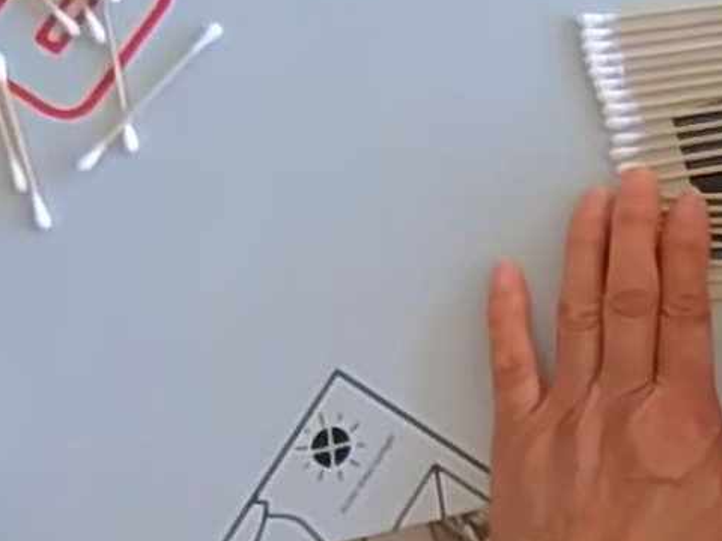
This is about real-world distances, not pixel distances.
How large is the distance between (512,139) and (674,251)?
7.7 centimetres

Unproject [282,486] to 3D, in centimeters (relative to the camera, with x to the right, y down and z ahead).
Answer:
(-2.3, 7.6, 42.0)

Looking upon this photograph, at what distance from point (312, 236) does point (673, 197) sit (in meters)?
0.135

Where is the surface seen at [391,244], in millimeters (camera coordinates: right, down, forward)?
(14, -10, 416)

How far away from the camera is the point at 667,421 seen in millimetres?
350

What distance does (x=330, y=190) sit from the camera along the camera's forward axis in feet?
1.398

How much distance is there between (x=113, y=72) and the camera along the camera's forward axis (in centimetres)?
45.4

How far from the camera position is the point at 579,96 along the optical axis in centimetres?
39.9

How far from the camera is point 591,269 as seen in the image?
377mm

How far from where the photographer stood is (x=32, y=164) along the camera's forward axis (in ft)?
1.502

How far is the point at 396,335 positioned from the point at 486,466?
0.058 metres

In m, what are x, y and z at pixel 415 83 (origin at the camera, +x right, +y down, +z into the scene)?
(0.022, -0.071, 0.421)

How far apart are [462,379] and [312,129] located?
4.36 inches

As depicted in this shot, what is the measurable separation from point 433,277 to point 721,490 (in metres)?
0.130

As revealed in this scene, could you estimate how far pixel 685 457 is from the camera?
0.345 m

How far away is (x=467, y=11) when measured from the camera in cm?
41.8

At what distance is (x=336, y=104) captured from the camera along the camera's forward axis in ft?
1.404
